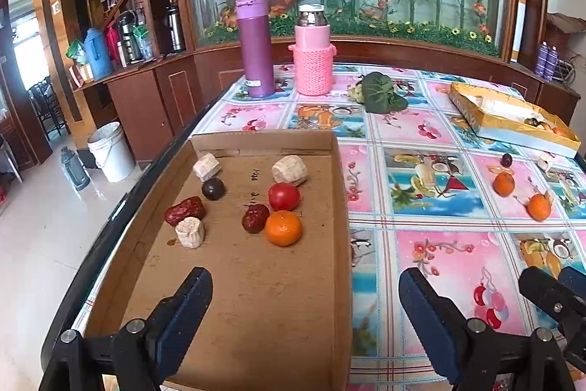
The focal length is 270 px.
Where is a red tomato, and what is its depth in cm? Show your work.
Location: (284, 196)
Edges: (268, 197), (300, 196)
Size in the image = √((300 - 268)² + (197 - 196)²) = 32 px
True size ≈ 3.3 cm
Depth = focal length · true size / size in the image = 270 · 3.3 / 32 = 27.8 cm
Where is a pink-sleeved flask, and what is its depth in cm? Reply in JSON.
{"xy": [312, 52], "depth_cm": 44.8}
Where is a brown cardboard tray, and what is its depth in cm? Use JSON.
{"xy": [259, 307], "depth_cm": 20.0}
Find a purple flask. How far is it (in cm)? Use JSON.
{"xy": [255, 45], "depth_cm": 45.5}
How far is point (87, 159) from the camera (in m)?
1.719
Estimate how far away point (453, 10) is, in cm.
101.9
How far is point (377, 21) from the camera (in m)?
1.136
